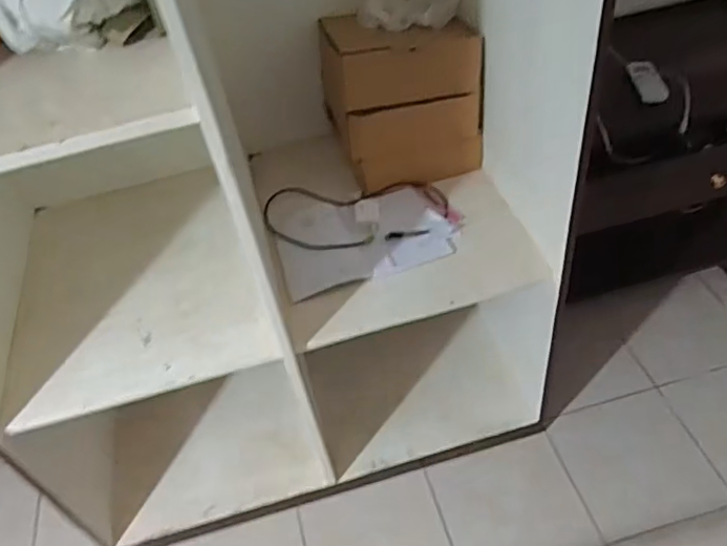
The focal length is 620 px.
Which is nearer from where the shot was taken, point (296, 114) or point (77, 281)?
point (77, 281)

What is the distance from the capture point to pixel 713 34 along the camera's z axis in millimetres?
1170

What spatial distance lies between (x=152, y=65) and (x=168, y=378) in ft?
1.62

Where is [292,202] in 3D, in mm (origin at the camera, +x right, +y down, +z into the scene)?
(-149, -148, 1298)

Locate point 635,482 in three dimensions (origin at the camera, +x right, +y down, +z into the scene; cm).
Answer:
(61.2, 47.1, 141.4)

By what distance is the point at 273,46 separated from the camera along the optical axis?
128.7cm

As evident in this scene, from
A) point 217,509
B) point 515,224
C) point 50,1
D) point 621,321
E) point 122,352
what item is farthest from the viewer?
point 621,321

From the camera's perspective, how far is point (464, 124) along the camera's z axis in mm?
1183

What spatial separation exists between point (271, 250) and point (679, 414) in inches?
39.30

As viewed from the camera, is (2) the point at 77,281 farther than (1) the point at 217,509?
No

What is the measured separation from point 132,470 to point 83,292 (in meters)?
0.53

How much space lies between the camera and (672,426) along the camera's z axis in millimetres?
1425

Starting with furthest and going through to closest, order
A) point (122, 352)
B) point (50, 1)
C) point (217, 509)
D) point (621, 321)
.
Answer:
point (621, 321) > point (217, 509) > point (122, 352) > point (50, 1)

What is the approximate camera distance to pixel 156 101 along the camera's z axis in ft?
2.49

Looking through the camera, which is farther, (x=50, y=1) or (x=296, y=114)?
(x=296, y=114)

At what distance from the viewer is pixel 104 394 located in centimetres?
102.1

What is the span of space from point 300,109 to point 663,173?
30.91 inches

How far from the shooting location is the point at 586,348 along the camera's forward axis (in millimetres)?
1594

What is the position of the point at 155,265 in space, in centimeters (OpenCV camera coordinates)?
(-40.1, -1.5, 119.5)

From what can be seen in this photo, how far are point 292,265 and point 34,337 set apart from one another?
47.5cm

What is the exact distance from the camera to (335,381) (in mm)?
1363

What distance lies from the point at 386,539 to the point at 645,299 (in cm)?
95.0

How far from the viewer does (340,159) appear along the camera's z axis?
1356 millimetres
